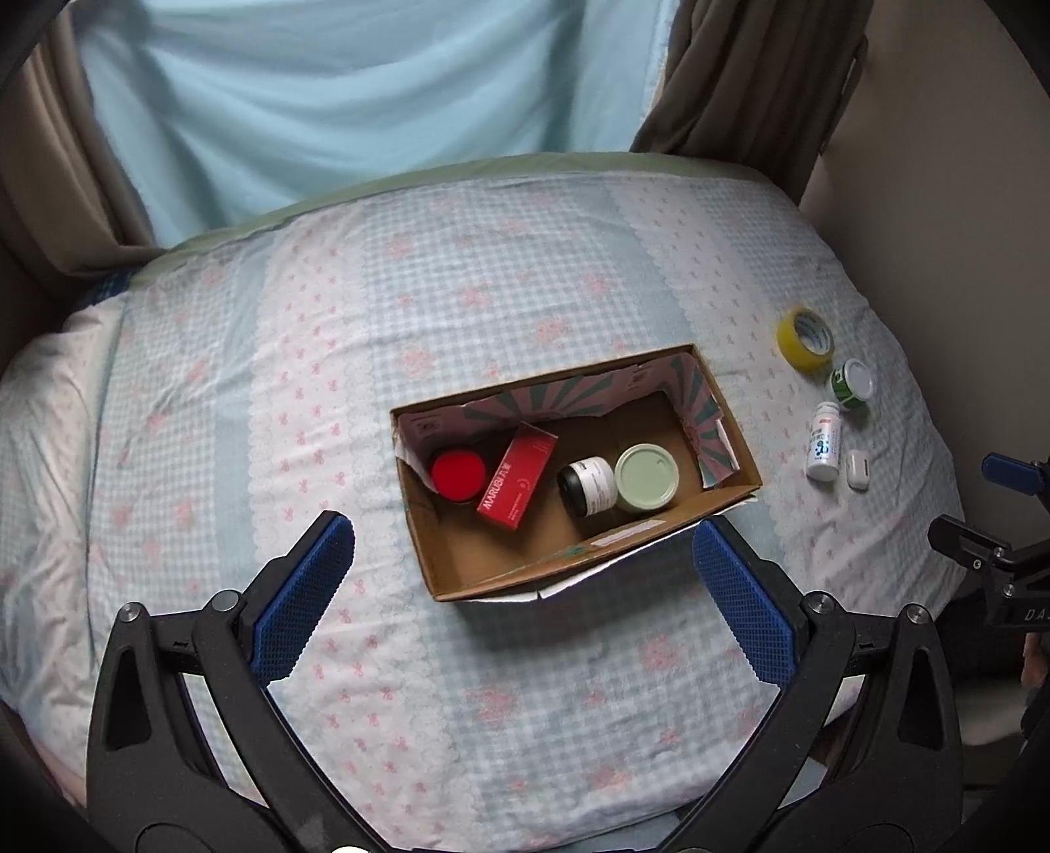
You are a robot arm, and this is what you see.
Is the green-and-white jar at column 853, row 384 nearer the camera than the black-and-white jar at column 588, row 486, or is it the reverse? The black-and-white jar.
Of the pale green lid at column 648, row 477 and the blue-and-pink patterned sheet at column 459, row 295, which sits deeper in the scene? The blue-and-pink patterned sheet.
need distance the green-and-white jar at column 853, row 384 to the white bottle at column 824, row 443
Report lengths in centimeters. About 12 cm.
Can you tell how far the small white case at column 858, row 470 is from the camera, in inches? About 17 in.
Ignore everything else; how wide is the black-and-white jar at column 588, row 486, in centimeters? About 5 cm.
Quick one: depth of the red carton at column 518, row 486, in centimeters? About 38 cm.
